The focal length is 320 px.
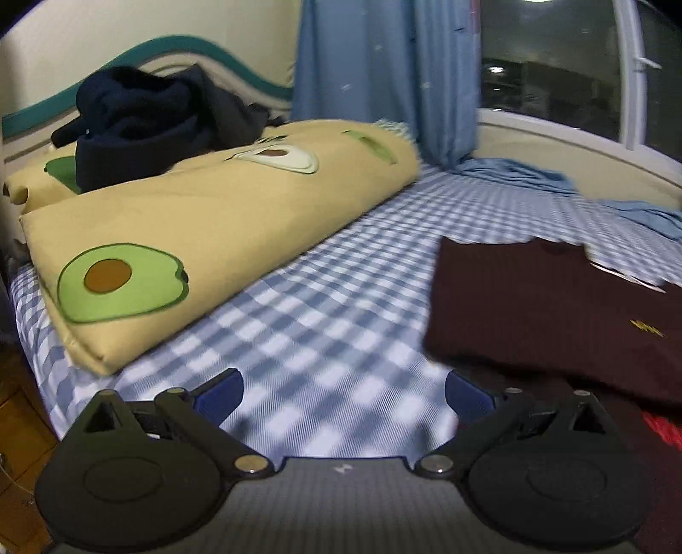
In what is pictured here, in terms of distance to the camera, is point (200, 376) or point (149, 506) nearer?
point (149, 506)

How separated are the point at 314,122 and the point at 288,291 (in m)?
0.601

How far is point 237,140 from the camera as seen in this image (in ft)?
1.880

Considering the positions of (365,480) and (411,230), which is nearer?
(365,480)

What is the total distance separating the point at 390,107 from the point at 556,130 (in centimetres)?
76.9

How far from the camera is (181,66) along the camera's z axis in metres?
0.821

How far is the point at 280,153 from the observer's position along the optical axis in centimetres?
43.6

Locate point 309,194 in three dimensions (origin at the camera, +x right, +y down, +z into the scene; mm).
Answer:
(-49, -136, 413)

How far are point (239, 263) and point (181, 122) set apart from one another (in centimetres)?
34.7

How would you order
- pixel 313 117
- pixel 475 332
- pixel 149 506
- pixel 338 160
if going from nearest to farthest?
pixel 149 506 < pixel 475 332 < pixel 338 160 < pixel 313 117

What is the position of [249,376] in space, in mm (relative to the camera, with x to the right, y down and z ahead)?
(-70, 59, 216)

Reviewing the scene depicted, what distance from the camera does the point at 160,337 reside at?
0.231 metres

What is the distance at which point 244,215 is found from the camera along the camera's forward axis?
0.328m

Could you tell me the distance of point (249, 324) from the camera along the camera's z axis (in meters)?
0.272

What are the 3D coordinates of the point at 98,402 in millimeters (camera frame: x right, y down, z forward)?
(-77, 34, 72)

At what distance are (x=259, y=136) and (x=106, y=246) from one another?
0.527m

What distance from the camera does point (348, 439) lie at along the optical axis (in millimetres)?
172

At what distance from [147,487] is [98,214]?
1.143ft

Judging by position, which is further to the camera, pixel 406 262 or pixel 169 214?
pixel 406 262

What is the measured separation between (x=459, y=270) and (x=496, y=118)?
1210 millimetres

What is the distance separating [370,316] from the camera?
290 millimetres

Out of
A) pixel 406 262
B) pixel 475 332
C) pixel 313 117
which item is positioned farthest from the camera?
pixel 313 117

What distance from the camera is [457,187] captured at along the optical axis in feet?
2.926
